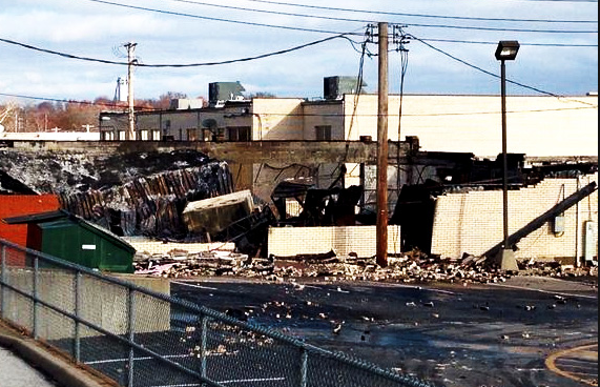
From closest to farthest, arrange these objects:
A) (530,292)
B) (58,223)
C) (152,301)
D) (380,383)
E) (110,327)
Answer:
(380,383), (152,301), (110,327), (58,223), (530,292)

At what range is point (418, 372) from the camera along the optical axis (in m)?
16.2

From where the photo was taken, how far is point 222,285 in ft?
96.9

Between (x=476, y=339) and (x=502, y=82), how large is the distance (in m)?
14.6

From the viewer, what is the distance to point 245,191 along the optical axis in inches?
1674

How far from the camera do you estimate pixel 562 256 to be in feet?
126

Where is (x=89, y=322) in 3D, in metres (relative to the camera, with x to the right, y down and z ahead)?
(-2.60, 1.59, 12.82)

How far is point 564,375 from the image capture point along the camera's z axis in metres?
16.4

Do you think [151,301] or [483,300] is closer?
[151,301]

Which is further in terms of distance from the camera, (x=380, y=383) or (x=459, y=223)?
(x=459, y=223)

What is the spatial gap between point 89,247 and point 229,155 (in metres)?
27.2

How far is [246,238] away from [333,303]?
14288mm

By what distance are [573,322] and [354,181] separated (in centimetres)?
3274

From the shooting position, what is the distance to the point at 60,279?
1415 cm

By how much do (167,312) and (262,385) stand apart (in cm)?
221

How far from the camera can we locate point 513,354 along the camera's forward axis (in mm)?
18534

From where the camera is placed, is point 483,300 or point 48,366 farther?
point 483,300

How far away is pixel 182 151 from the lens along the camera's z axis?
48848mm

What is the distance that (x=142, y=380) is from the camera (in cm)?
1102

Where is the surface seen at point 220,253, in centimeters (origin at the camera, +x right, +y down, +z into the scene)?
(-284, 215, 3683)

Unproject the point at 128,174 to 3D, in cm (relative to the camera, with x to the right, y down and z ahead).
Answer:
(-784, -89, 4742)

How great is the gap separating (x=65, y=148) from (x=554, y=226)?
75.6 feet

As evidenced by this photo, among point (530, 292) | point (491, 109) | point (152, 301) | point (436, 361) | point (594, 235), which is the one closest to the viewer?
point (152, 301)
